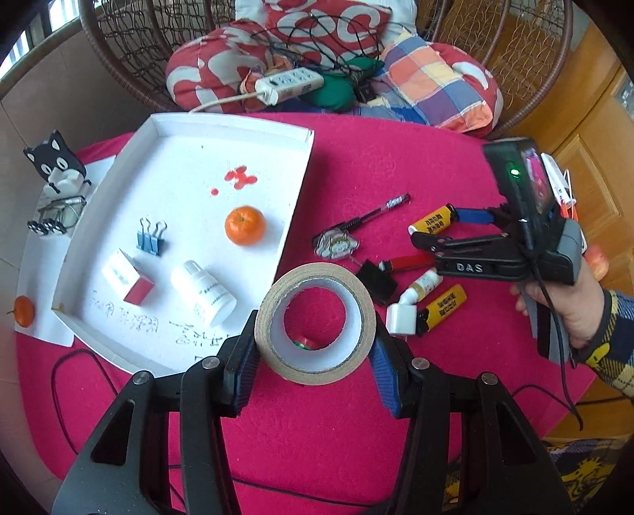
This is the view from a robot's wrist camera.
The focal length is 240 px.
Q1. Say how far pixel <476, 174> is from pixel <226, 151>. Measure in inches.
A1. 15.8 in.

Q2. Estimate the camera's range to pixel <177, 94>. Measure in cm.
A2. 28.7 cm.

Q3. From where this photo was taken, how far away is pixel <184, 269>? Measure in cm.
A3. 19.7 cm.

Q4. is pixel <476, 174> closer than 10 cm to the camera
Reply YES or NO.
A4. NO.

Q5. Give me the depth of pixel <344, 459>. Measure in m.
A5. 0.182 m.

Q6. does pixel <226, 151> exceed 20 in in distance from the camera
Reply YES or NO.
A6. NO.

